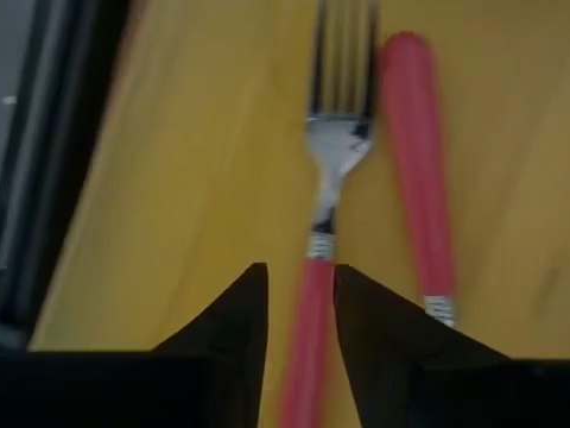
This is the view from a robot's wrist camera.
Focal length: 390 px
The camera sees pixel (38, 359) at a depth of 3.4 cm.
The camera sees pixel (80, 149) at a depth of 17.9 cm.
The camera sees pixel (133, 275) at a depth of 17.4 cm.
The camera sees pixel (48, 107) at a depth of 17.2 cm.
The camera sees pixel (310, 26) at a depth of 15.4 cm.
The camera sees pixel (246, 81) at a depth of 16.1 cm.
